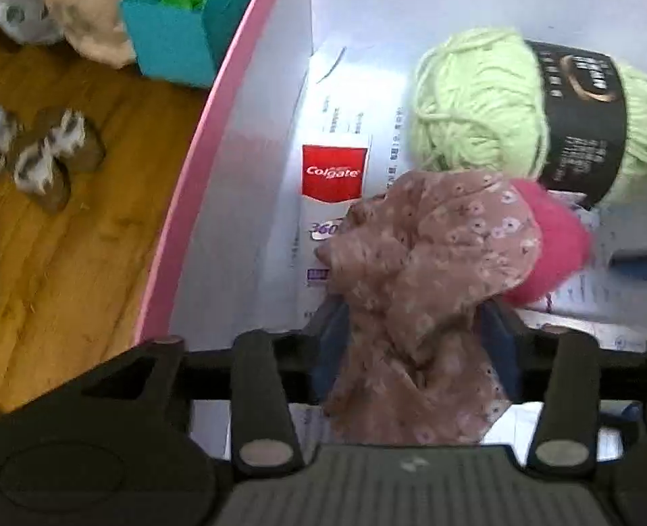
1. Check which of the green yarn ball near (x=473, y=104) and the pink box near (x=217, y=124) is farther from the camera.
The green yarn ball.
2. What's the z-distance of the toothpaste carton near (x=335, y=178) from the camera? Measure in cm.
About 24 cm.
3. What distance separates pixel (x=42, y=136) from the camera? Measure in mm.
About 992 mm.
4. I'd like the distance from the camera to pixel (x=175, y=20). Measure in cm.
About 71 cm.
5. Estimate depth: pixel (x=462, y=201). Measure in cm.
About 16 cm.
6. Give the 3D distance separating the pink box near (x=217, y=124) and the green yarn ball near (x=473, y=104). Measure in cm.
About 10 cm.
